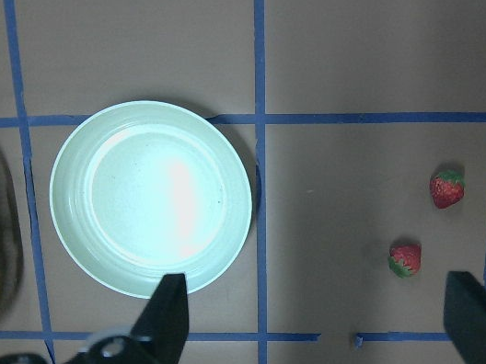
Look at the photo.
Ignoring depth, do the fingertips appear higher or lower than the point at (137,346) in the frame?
Higher
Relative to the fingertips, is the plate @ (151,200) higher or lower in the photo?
Higher
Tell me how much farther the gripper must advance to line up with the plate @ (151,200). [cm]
About 27.0 cm
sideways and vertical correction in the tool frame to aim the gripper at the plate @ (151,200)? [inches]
Left 6.0 in and down 1.5 in
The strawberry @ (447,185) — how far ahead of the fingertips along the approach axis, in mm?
About 250 mm
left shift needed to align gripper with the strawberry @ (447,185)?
No
